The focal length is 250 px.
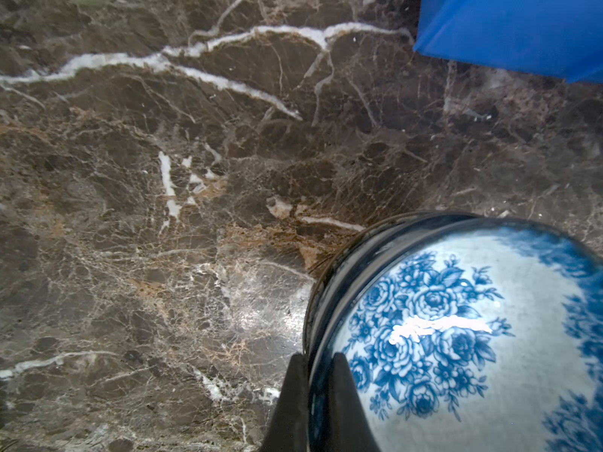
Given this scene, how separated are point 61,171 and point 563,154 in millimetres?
332

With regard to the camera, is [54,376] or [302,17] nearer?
[302,17]

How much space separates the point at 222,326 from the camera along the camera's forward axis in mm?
180

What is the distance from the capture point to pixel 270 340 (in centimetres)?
18.1

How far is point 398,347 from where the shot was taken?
13.0cm

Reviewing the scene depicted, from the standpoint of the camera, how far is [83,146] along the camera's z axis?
167mm

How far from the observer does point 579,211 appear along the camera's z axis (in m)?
0.169

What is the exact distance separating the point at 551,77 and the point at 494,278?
0.148 meters

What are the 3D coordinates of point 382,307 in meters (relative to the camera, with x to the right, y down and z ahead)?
(0.041, 0.038, 0.124)

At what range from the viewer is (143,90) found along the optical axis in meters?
0.163

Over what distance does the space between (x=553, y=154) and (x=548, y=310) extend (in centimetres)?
12.2

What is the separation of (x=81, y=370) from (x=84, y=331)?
2.7cm

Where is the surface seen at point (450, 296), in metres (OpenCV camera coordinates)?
(0.075, 0.033, 0.123)

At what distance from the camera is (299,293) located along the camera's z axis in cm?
17.7

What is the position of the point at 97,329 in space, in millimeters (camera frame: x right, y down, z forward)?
(-137, 65, 180)

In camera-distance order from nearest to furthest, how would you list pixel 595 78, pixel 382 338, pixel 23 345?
pixel 382 338 → pixel 595 78 → pixel 23 345

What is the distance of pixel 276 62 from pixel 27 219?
18.3cm

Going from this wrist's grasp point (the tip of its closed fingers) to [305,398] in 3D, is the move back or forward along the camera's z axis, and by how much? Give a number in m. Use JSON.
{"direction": "back", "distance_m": 0.021}

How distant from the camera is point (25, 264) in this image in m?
0.175

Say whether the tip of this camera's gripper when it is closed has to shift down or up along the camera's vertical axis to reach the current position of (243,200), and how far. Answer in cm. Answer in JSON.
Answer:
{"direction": "up", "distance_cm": 6.7}

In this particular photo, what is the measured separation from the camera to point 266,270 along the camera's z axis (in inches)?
6.89

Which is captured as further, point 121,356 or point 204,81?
point 121,356

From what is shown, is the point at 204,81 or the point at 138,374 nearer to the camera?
the point at 204,81

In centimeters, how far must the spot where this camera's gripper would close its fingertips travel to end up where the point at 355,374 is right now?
3.8

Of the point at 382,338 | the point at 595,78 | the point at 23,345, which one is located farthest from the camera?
the point at 23,345

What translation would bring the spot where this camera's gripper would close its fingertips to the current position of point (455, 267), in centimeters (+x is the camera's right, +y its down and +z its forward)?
(6.9, -3.2, 2.3)

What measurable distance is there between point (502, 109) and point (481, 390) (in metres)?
0.162
